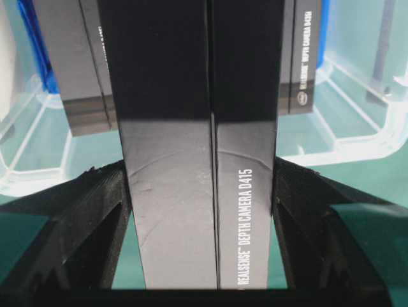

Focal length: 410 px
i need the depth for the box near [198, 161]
0.140 m
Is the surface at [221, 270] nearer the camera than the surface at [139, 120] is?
nope
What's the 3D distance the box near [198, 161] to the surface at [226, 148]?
0.011 m
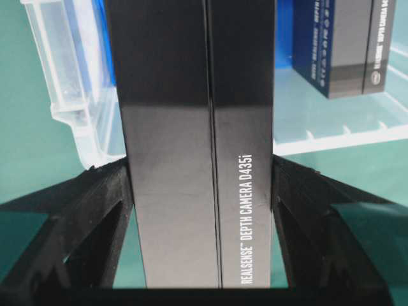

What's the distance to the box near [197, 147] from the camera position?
0.145 m
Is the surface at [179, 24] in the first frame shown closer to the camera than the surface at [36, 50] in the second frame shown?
yep
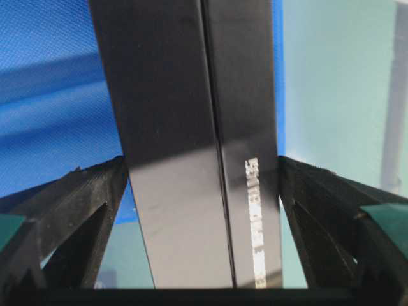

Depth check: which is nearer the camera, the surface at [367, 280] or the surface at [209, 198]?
the surface at [367, 280]
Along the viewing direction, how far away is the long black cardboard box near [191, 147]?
0.136 m
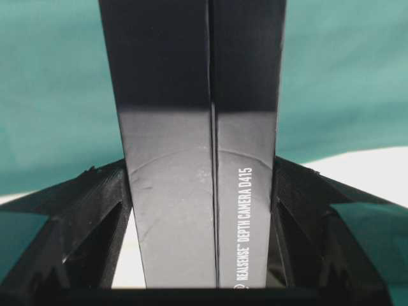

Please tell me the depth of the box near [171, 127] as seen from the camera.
0.138 m
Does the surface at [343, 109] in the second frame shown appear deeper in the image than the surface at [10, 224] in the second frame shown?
yep
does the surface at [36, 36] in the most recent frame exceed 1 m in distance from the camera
nope
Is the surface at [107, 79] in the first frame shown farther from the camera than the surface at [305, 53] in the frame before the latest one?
yep
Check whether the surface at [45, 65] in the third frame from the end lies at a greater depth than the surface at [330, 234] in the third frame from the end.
yep
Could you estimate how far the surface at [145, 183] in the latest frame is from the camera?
0.147 m
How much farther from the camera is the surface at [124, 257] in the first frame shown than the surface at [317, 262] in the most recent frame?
0.433 m
